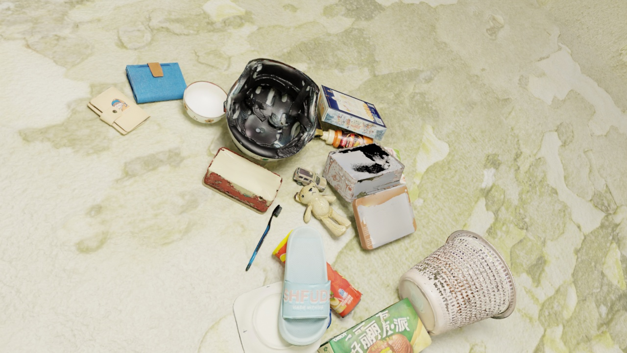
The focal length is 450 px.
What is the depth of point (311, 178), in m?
1.135
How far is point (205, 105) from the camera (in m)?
1.090
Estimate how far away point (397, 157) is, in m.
1.259
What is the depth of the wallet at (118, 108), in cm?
104.0
